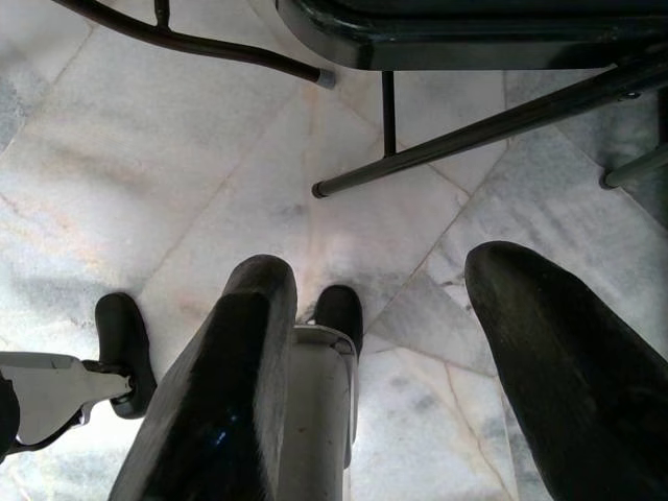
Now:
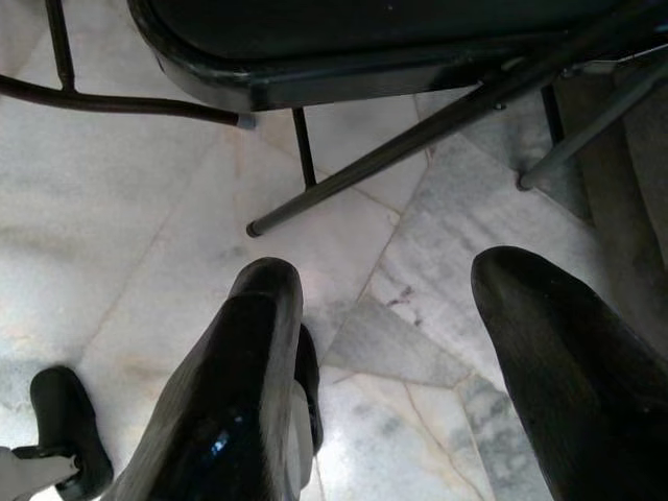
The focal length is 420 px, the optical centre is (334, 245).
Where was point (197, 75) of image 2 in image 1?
[317, 23]
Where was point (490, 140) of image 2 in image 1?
[579, 129]
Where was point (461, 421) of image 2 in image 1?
[497, 411]
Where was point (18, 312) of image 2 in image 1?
[90, 237]
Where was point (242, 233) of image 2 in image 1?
[307, 192]
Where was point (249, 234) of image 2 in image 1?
[315, 194]
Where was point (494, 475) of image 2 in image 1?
[520, 468]
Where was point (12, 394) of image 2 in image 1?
[78, 311]
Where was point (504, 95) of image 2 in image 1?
[640, 82]
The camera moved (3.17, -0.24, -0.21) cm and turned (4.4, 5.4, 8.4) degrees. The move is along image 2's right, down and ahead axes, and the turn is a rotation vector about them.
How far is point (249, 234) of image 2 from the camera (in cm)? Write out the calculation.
In image 1: (315, 194)
Lens distortion: small
Without the rotation = (315, 194) rotated by (-4.4, -5.4, -8.4) degrees = (270, 232)
Shift in x = 270 − 249 = 21 px
Pixels from centre = 270 − 334 = -64 px
Depth = (focal length × move right − pixels from centre × move ahead) / shift = (420 × 3.17 − (-64) × (-0.21)) / 21 = (1331.4 − 13.44) / 21 = 1317.96 / 21 = 62.8 cm
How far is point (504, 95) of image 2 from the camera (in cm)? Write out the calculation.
In image 1: (640, 82)
Lens distortion: small
Without the rotation = (640, 82) rotated by (-4.4, -5.4, -8.4) degrees = (554, 90)
Shift in x = 554 − 504 = 50 px
Pixels from centre = 554 − 334 = 220 px
Depth = (focal length × move right − pixels from centre × move ahead) / shift = (420 × 3.17 − 220 × (-0.21)) / 50 = (1331.4 − (-46.2)) / 50 = 1377.6 / 50 = 27.6 cm
